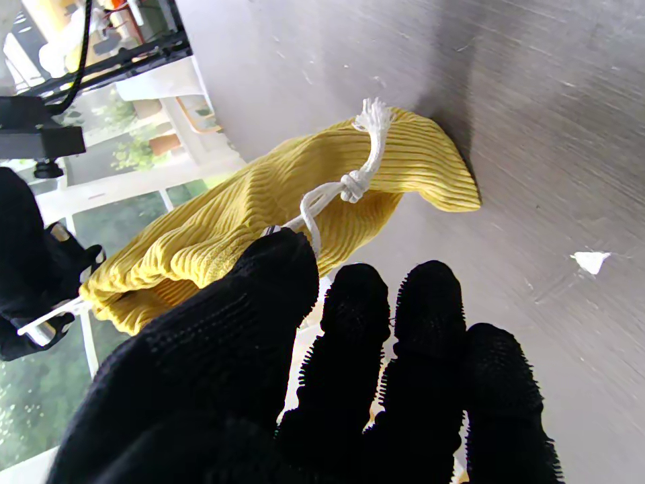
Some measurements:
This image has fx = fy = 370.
What depth would a depth sensor at the camera report for the spot at pixel [45, 370] (meters)? Answer: 0.501
Need the farther of the spot at pixel [250, 91] and the spot at pixel [473, 215] from the camera. Answer: spot at pixel [250, 91]
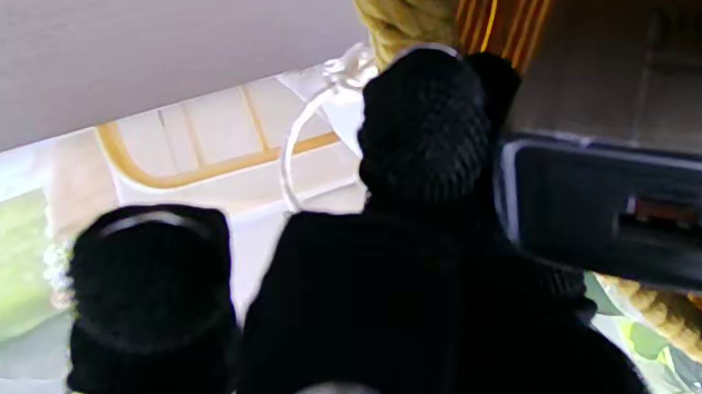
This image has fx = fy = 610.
What depth would a depth sensor at the camera report for the spot at pixel [77, 190] (meters)? Answer: 0.485
Need the farther of the spot at pixel [273, 198] and the spot at pixel [666, 115] from the camera. Answer: spot at pixel [273, 198]
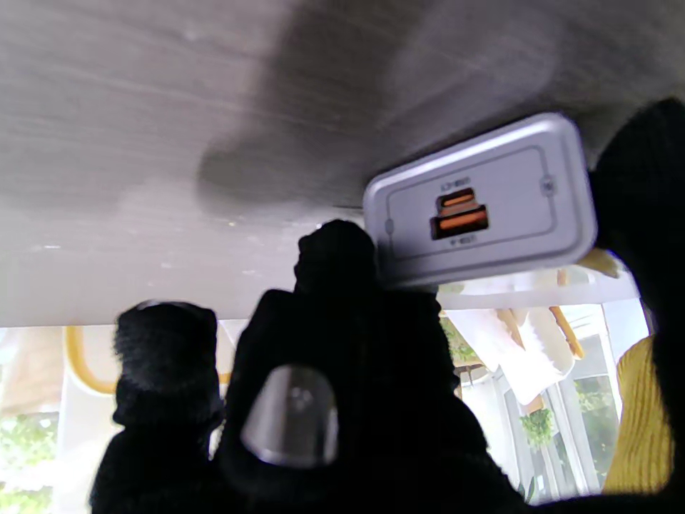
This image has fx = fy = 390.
What depth would a depth sensor at the camera report for the spot at pixel [213, 210] (meters)? Answer: 0.111
Need the farther of the spot at pixel [248, 175] and the spot at pixel [2, 437] from the camera. Answer: spot at pixel [2, 437]
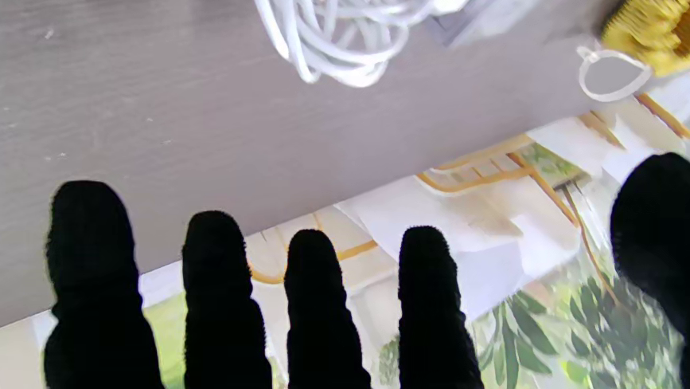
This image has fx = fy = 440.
What depth would a depth sensor at the camera report for the spot at pixel [64, 75] (meters)? Answer: 0.154
Need the farther of the spot at pixel [627, 125] and the spot at pixel [235, 57] from the camera. Answer: spot at pixel [627, 125]
